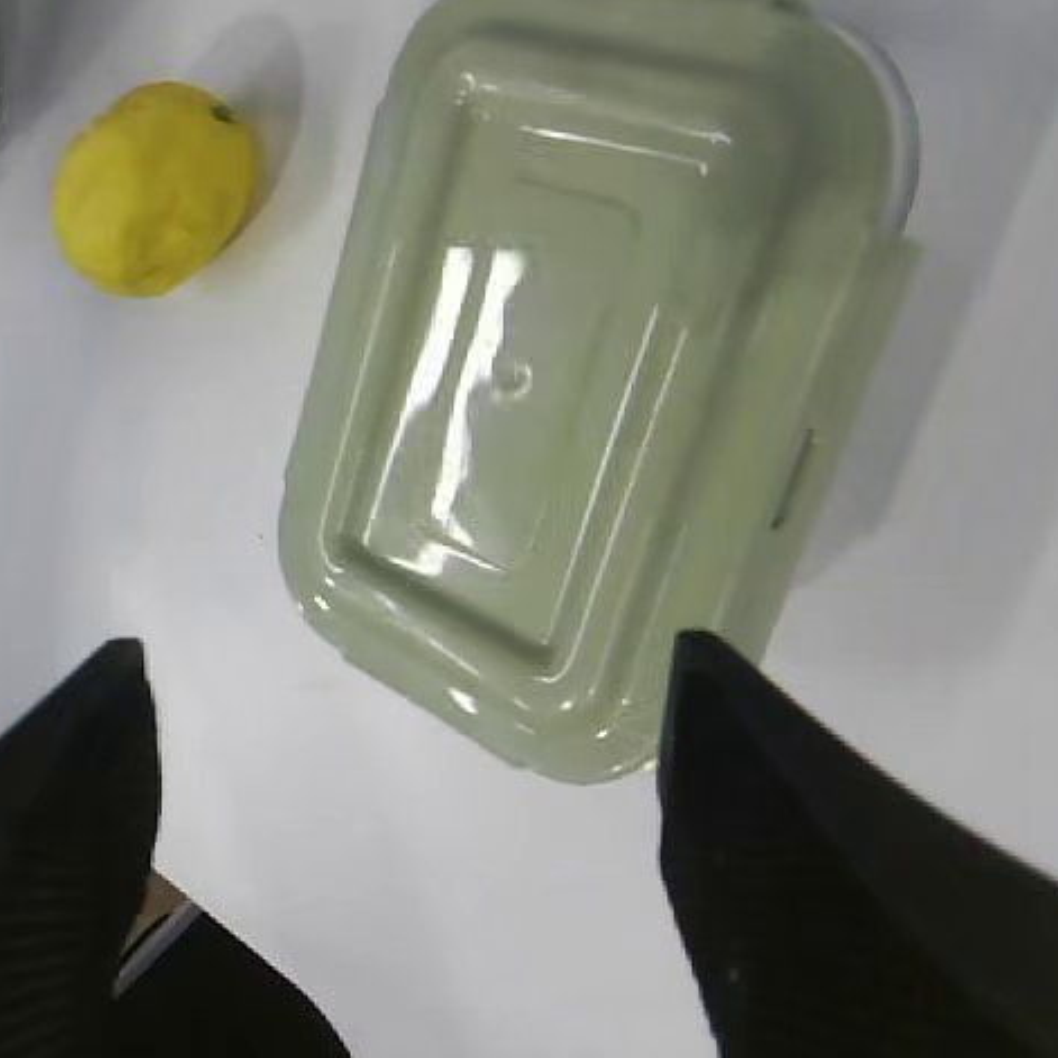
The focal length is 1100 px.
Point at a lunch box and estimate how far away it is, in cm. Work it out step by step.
Pixel: (587, 382)
Opposite edges: (342, 261), (838, 454)
Size in pixels = sqrt((838 - 342)^2 + (454 - 261)^2) = 532 px
Actual size ≈ 10.7 cm
Distance from the camera = focal length * actual size / size in pixels = 1100 * 10.7 / 532 = 22.1 cm
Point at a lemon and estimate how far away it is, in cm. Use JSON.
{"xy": [151, 187], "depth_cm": 29.3}
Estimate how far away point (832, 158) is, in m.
0.180
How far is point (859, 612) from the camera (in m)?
0.232
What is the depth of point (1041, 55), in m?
0.206
